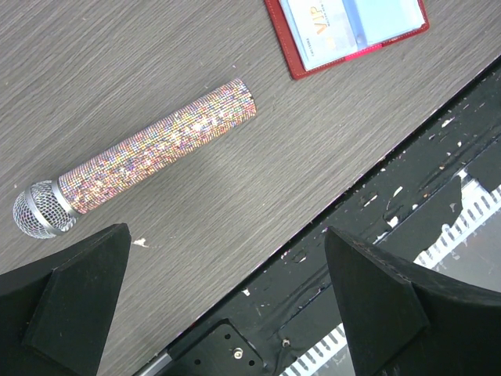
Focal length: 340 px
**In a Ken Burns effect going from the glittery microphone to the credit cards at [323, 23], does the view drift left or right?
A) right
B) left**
A)

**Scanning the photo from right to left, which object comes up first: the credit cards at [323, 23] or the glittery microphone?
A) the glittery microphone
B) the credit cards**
B)

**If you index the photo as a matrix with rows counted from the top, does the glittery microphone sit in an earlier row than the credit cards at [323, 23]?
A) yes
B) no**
B)

